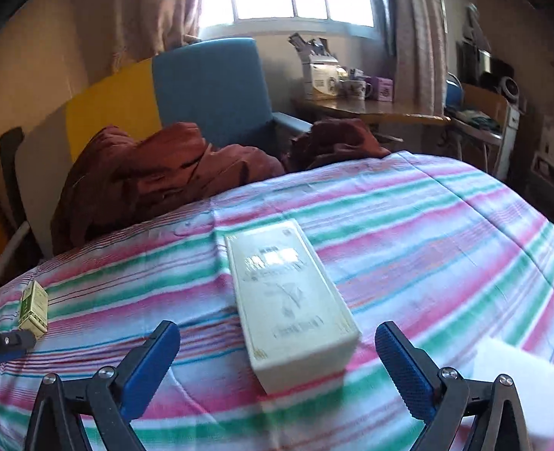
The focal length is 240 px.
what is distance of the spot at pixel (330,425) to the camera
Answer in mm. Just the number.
90
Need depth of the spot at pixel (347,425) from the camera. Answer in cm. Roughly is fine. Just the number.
9
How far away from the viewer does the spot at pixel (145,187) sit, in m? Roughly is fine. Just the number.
0.24
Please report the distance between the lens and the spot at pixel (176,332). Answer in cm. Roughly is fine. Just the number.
10
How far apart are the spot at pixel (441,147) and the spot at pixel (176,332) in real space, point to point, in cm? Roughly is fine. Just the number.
157
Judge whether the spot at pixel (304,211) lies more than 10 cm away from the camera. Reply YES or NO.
YES
